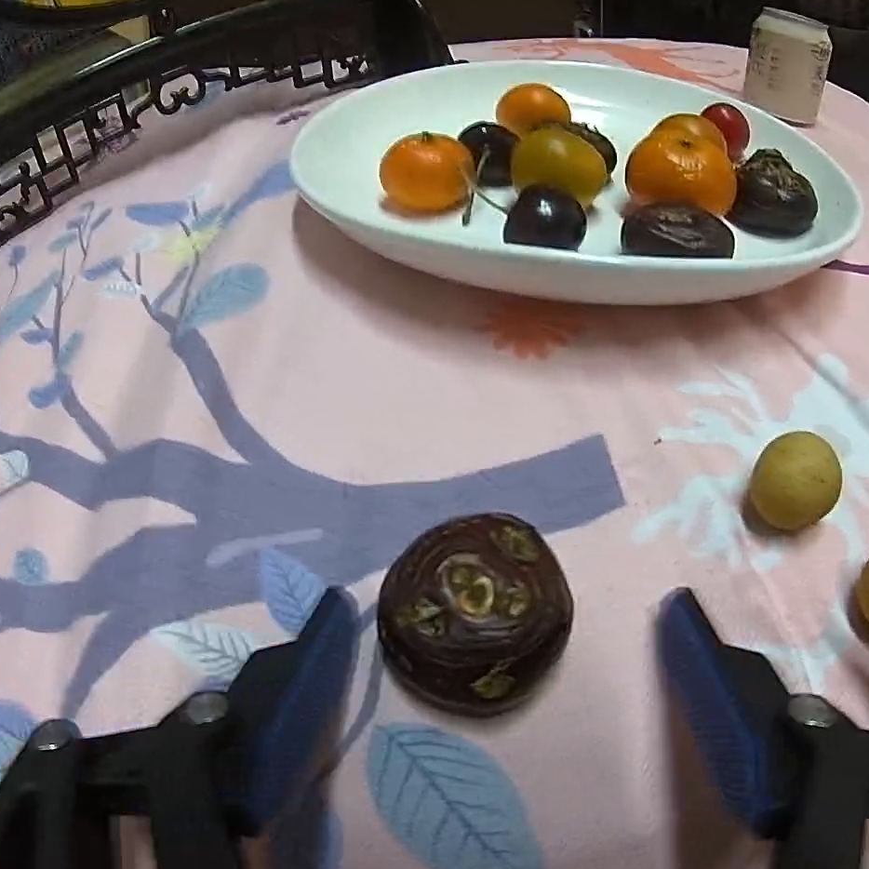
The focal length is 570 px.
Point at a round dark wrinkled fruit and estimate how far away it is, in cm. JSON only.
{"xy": [473, 604], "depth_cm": 10.2}
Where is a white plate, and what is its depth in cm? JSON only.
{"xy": [333, 163], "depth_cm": 22.4}
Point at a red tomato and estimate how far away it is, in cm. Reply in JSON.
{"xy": [727, 116], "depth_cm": 24.9}
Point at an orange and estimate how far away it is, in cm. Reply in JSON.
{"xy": [675, 167], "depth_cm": 19.4}
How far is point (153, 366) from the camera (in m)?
0.171
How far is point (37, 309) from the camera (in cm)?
20.6
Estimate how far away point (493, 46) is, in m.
0.454
